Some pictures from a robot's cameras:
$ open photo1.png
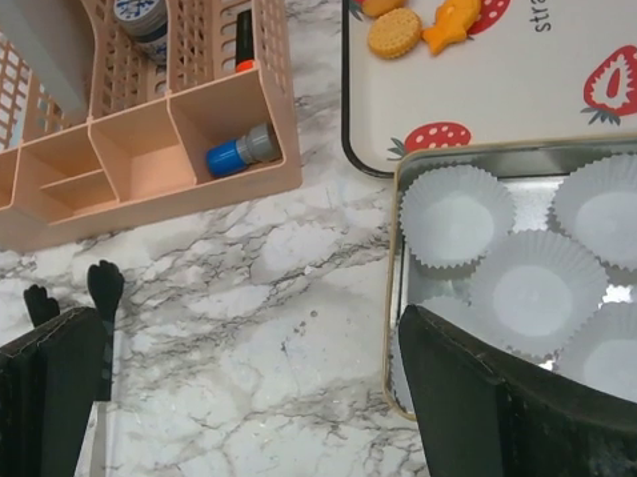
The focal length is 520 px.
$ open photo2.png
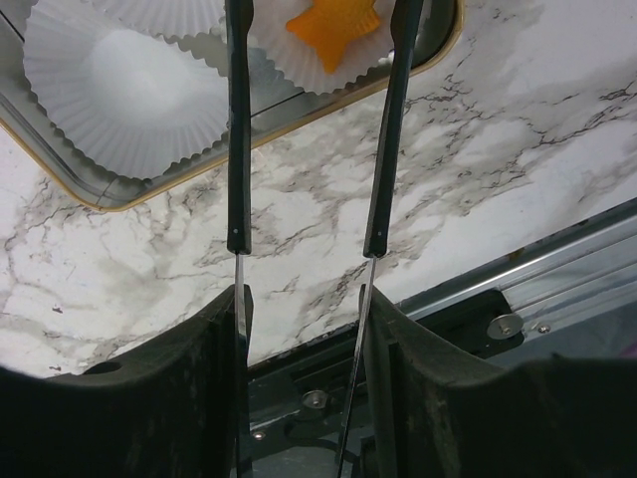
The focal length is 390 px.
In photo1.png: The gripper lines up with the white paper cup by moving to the right.
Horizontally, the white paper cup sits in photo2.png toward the left.
